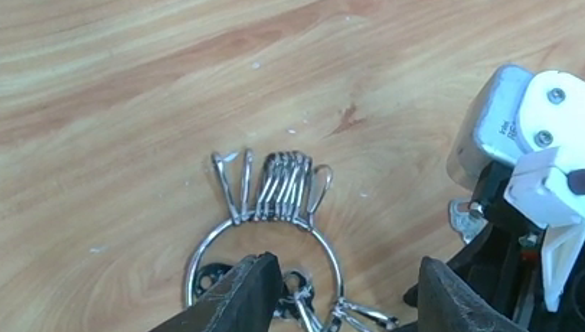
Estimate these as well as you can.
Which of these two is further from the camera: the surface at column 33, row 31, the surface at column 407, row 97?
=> surface at column 407, row 97
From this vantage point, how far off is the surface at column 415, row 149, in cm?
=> 37.2
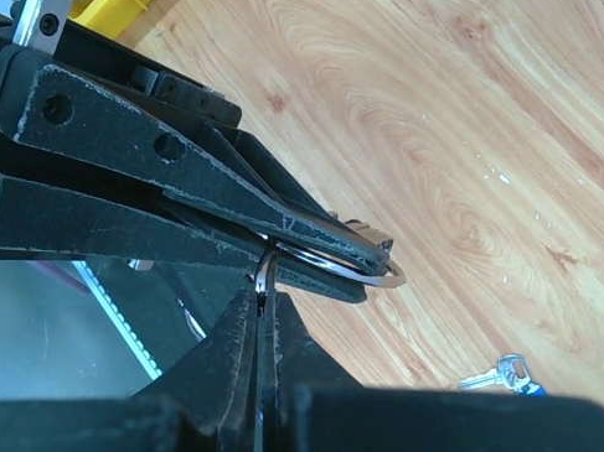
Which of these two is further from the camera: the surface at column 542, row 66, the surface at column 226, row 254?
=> surface at column 542, row 66
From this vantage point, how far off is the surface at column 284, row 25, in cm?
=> 47.8
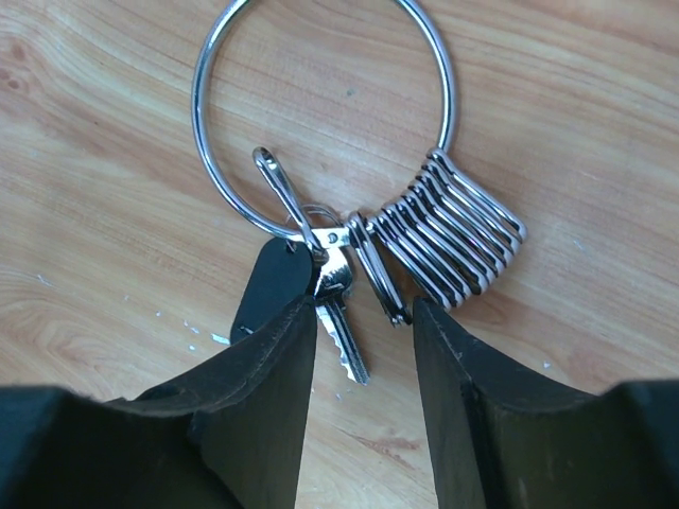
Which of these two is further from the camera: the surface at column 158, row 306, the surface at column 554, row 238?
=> surface at column 158, row 306
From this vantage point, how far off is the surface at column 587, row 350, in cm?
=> 13.9
